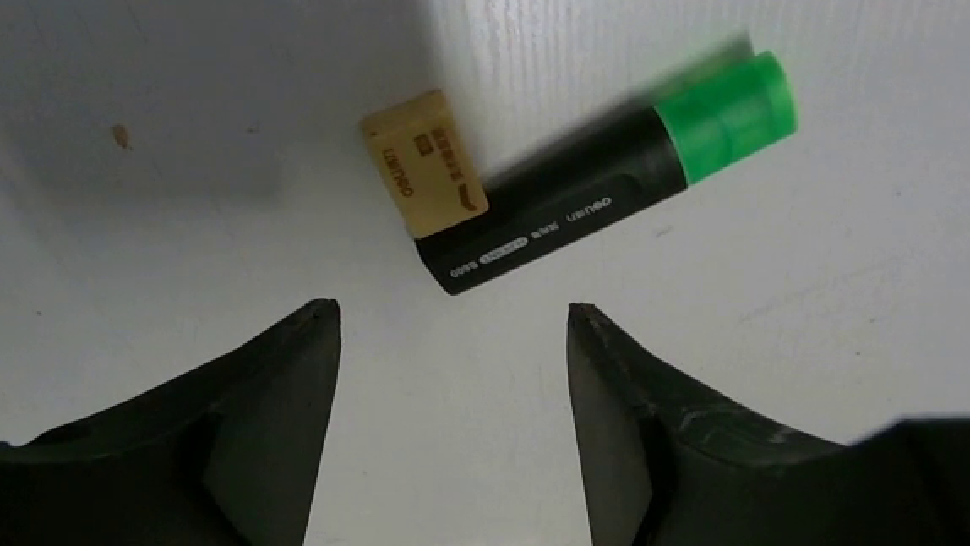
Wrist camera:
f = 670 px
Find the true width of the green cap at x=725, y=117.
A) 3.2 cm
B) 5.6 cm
A

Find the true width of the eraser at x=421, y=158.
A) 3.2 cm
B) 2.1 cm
B

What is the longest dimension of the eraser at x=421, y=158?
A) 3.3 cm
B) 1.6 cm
A

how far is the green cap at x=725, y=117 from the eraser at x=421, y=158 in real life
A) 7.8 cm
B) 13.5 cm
A

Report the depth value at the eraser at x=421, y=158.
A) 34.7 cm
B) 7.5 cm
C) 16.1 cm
C

